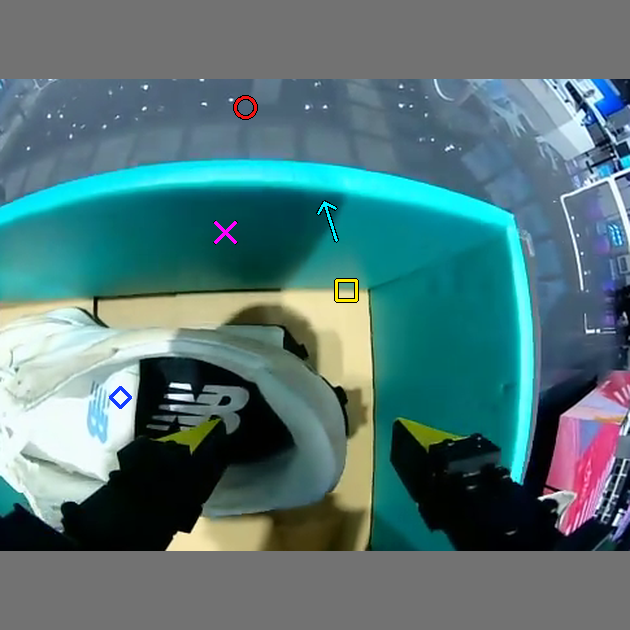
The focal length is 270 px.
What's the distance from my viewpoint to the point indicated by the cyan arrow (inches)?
Approx. 2.9 inches
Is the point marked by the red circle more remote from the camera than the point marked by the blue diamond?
Yes
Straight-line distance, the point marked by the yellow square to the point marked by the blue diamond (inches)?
Approx. 6.5 inches
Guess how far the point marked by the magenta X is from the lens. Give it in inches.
Approx. 3.5 inches
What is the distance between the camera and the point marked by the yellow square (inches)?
Approx. 8.2 inches
